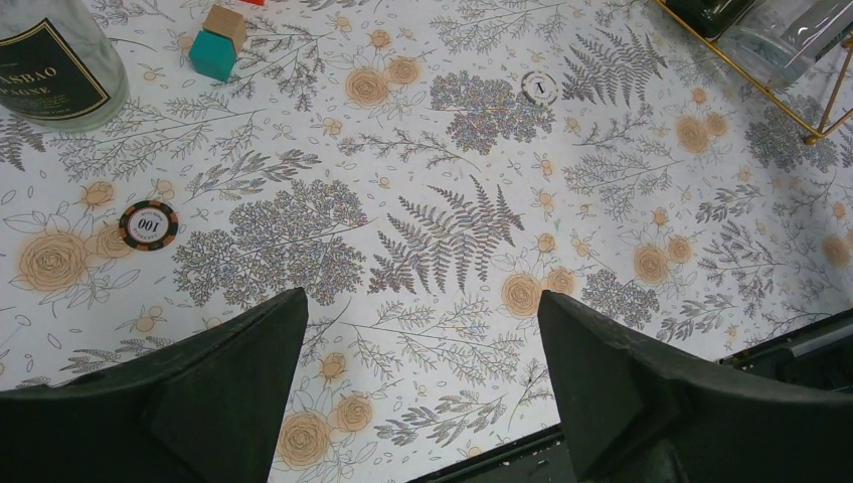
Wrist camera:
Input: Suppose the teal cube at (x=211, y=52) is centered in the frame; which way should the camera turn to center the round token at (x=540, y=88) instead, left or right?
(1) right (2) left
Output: 1
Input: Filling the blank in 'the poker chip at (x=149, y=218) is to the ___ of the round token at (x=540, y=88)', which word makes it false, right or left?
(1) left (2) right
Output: 2
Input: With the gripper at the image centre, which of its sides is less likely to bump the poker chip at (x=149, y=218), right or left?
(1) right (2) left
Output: 1
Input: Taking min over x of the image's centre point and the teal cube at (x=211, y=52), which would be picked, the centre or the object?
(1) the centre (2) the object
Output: 2
